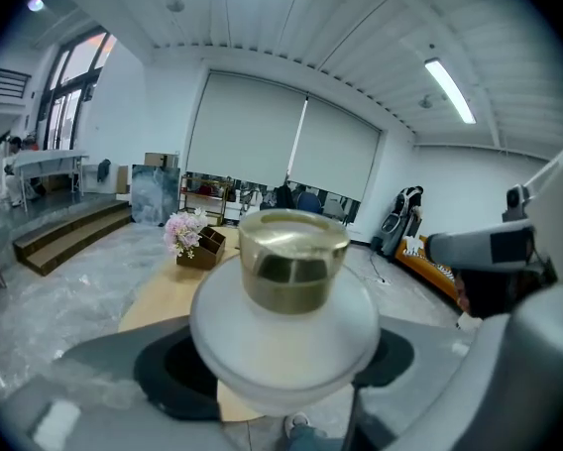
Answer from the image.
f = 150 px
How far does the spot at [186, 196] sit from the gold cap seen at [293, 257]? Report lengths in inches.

Roughly 98.1 inches

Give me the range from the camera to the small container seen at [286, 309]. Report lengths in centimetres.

Roughly 6.2 centimetres

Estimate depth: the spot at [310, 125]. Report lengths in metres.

Roughly 2.229 metres

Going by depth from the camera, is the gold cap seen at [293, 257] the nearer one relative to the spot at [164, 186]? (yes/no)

Yes

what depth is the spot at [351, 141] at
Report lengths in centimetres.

Roughly 241.9 centimetres

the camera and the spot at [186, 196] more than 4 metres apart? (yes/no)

No

